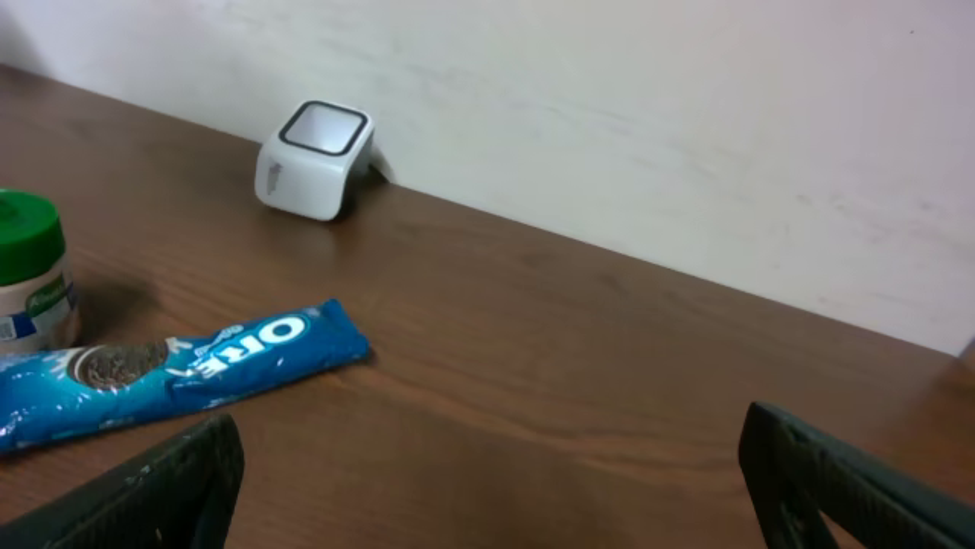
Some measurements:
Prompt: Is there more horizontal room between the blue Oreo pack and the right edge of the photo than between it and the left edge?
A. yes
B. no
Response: A. yes

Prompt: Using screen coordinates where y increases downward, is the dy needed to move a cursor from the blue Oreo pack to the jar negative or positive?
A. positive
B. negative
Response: B. negative

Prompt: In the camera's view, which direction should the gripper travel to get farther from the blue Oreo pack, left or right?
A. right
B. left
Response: A. right

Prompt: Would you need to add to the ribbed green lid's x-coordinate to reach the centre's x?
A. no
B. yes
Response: B. yes

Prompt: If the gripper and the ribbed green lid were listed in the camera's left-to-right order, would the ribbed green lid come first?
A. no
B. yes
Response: B. yes

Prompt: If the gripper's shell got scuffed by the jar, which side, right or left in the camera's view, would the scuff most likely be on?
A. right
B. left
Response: B. left

